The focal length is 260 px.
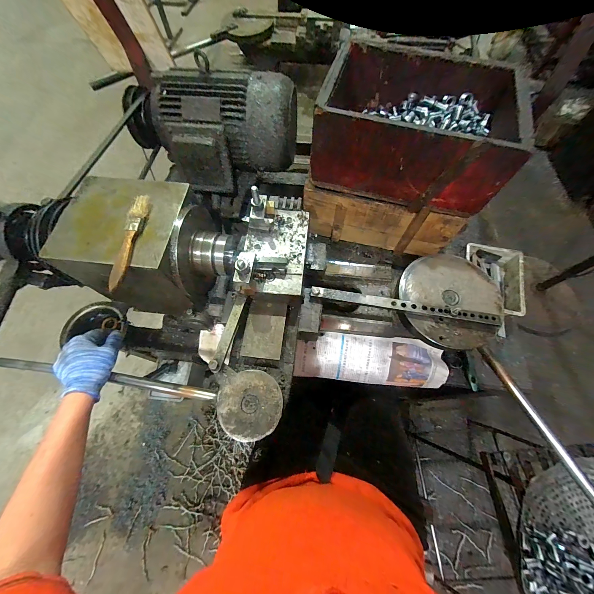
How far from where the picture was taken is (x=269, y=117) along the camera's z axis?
1.753ft

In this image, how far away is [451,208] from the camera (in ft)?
1.695

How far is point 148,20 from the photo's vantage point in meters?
0.605

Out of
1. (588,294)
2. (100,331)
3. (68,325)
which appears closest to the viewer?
(100,331)

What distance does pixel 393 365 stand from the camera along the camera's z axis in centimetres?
55.4

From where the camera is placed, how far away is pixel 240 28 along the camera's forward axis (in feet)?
3.059

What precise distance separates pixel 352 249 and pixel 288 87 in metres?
0.383

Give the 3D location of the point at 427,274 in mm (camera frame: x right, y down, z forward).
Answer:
(256, -45, 508)

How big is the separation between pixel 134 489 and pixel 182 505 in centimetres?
22.1

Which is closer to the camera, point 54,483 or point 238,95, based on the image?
point 54,483

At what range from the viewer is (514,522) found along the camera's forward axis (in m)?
0.514

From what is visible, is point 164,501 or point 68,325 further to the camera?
point 164,501

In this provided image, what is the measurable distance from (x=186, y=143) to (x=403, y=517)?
31.20 inches

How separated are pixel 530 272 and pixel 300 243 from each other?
1.524 m

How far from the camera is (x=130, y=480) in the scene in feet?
3.617

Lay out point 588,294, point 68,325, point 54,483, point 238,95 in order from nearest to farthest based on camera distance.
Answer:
point 54,483 → point 238,95 → point 68,325 → point 588,294

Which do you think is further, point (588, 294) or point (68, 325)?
point (588, 294)

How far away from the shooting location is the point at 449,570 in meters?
0.973

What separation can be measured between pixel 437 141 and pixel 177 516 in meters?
1.480

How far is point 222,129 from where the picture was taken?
1.724 feet

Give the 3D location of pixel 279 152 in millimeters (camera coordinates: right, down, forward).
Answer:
(-40, -324, 582)

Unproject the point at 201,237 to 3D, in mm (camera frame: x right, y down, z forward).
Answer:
(-154, -95, 415)

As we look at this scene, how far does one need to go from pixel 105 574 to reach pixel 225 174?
149.6 centimetres
